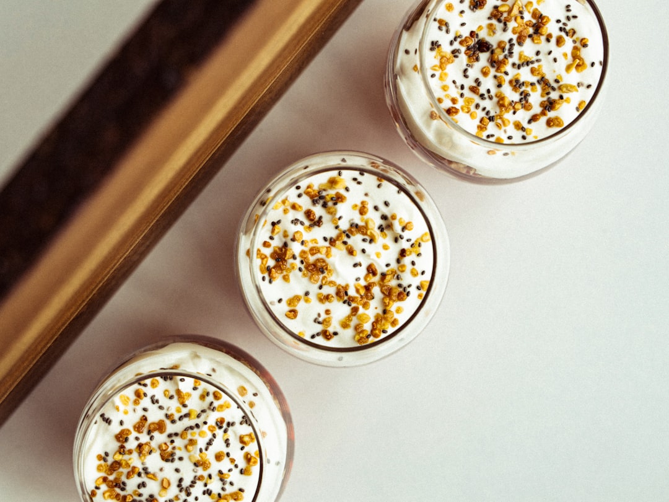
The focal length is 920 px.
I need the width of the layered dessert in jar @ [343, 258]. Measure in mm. Roughly 84 mm.
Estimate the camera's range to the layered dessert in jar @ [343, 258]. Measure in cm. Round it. 36 cm.
